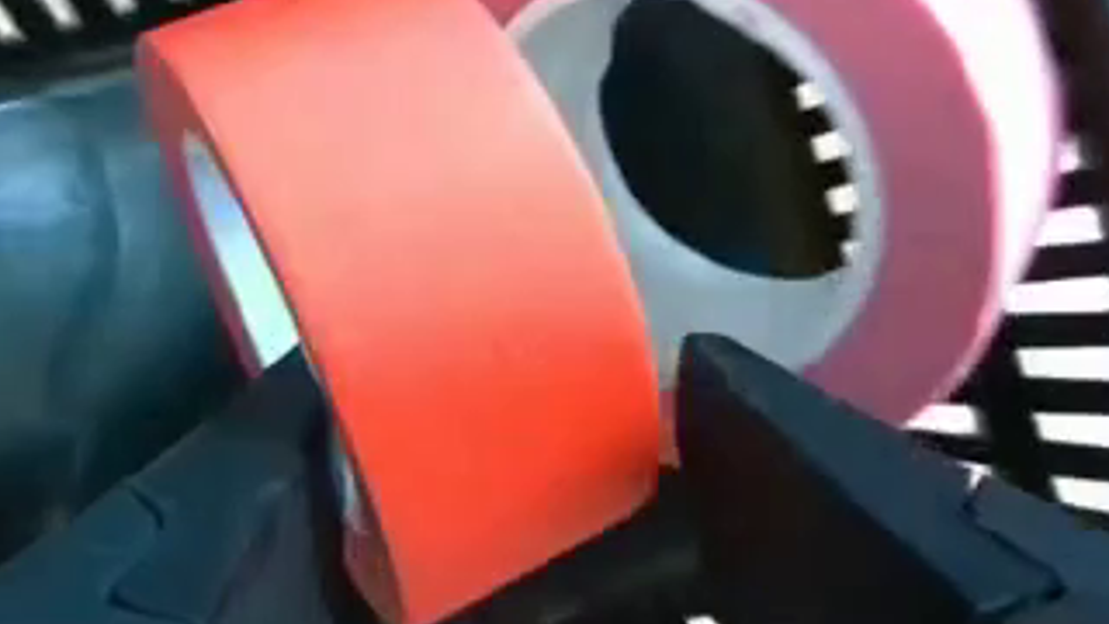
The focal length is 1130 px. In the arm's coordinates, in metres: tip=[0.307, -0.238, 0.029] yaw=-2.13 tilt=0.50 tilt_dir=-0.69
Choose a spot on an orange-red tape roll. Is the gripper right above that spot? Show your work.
Orange-red tape roll: pixel (421, 299)
Going straight down, the gripper lands at: (540, 397)
Offset right in the image ≈ -0.013 m
Offset up in the image ≈ 0.008 m
Image right, in the arm's axes = (cos(yaw), sin(yaw)) = (cos(-2.13), sin(-2.13)) = (-0.531, -0.848)
Image up, in the arm's axes = (-sin(yaw), cos(yaw)) = (0.848, -0.531)
Move = offset right × image right + offset up × image up = -0.013 × (-0.531, -0.848) + 0.008 × (0.848, -0.531) = (0.014, 0.007) m
Goal = tip + move = (0.307, -0.238) + (0.014, 0.007) = (0.321, -0.231) m
Distance to move = √(0.014² + 0.007²) = 0.016 m
Lined up (within 0.02 m)? 0.016 < 0.02, so yes
